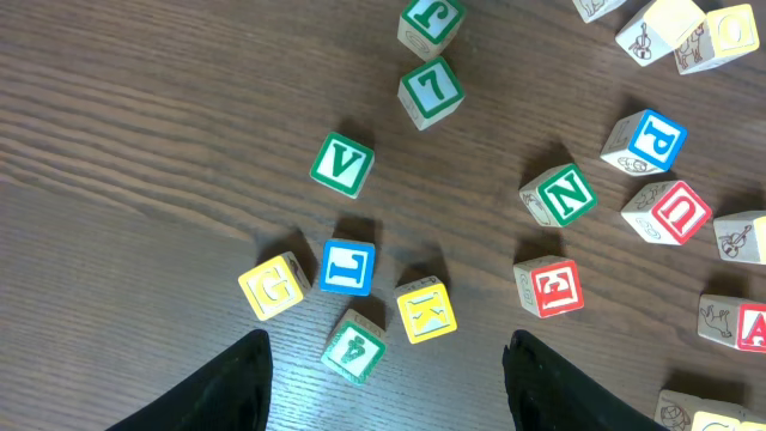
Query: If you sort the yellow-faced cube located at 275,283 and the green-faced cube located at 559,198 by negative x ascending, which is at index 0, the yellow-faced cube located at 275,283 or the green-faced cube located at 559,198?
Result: the green-faced cube
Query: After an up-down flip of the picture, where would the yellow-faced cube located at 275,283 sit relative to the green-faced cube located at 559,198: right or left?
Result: left
